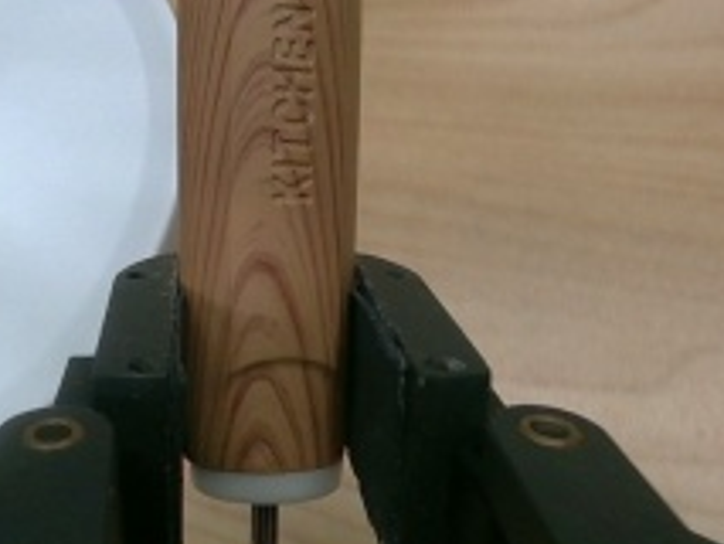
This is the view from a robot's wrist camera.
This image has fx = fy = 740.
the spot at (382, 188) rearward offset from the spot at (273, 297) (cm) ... 10
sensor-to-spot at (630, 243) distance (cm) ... 19
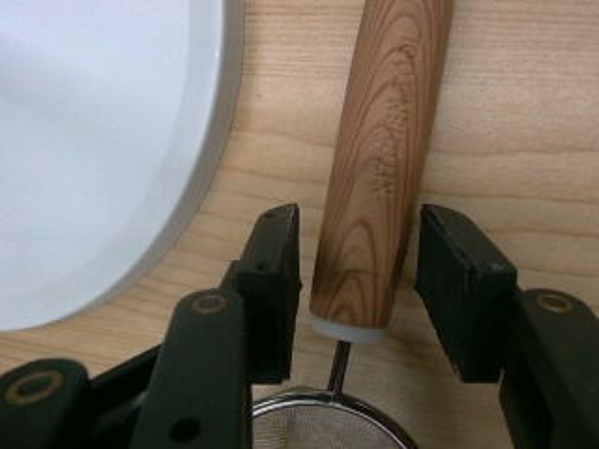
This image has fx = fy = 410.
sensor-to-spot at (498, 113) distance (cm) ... 11
